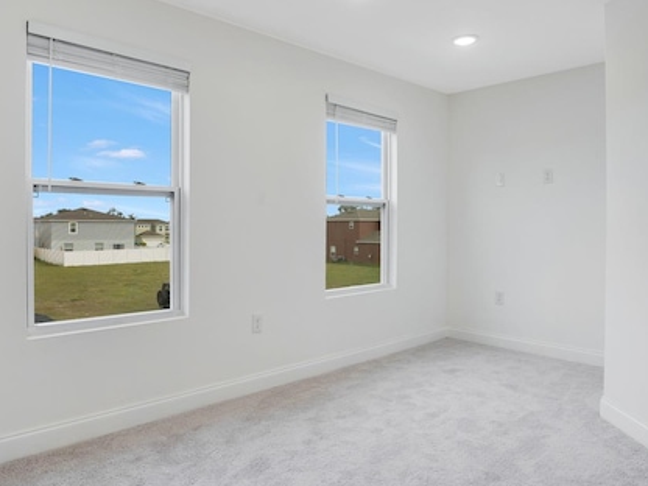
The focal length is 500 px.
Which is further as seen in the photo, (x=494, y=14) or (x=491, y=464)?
(x=494, y=14)

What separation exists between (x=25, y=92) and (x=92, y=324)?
1.23 metres

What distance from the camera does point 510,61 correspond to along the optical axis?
13.2ft

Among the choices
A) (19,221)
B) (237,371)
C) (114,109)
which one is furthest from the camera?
(237,371)

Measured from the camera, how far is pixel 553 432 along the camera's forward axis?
285cm

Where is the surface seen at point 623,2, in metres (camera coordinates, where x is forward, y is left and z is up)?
(2.81, -1.63, 1.32)

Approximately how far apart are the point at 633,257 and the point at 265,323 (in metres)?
2.20

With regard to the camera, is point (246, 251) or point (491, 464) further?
point (246, 251)

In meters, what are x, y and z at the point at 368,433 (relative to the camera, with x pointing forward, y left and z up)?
(2.75, -0.23, -1.03)

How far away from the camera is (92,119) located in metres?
2.69

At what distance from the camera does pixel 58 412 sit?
249cm

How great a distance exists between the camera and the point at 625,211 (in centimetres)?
284

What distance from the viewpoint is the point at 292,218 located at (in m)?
3.60

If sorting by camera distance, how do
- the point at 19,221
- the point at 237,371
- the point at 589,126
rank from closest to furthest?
1. the point at 19,221
2. the point at 237,371
3. the point at 589,126

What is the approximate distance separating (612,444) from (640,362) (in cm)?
45

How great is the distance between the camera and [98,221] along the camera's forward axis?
2725 millimetres

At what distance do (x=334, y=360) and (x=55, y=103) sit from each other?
259 centimetres

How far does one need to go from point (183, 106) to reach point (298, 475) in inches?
84.5

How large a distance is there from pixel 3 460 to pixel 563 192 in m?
4.32

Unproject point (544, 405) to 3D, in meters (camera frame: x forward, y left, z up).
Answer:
(3.25, -1.37, -1.01)

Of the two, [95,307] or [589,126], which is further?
[589,126]

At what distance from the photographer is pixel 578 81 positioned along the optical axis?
167 inches

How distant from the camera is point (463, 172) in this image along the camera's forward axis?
4992mm
